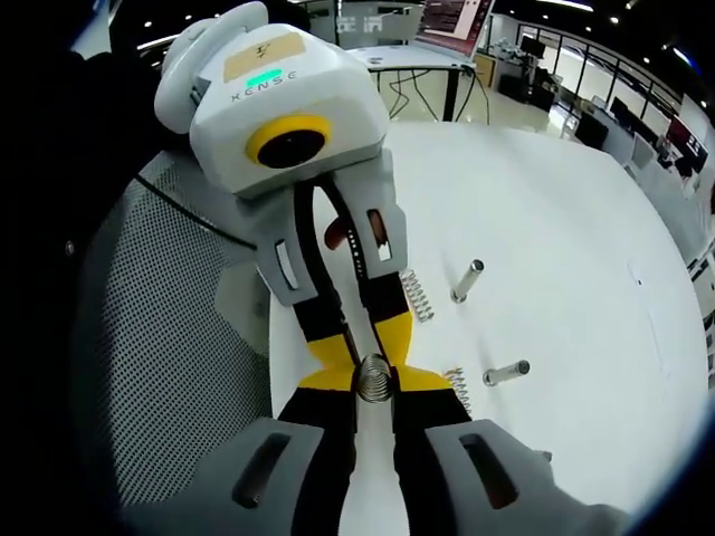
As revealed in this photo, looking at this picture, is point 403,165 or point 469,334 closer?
point 469,334

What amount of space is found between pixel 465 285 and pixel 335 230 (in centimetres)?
12.7

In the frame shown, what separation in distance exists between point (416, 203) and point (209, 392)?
32.0cm

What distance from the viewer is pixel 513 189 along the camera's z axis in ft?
1.059

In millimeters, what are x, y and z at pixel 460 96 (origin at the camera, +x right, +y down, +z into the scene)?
(1293, -2316, 2438)

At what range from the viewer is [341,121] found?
0.207 feet

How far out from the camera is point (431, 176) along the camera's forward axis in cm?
33.8

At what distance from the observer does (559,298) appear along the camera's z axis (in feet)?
0.699

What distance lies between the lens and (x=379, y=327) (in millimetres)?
125

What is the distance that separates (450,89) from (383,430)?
2.897 ft

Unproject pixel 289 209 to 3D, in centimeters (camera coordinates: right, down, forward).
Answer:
(-3.7, -2.8, 11.0)

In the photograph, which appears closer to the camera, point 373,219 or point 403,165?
point 373,219

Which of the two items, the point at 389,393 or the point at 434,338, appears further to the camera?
the point at 434,338

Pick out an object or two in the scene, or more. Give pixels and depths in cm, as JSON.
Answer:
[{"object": "pin", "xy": [467, 279], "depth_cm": 19.2}]

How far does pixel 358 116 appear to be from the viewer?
0.064 m

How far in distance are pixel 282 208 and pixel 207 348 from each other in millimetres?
155

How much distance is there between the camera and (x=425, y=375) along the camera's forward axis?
94mm

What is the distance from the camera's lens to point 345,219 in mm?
123
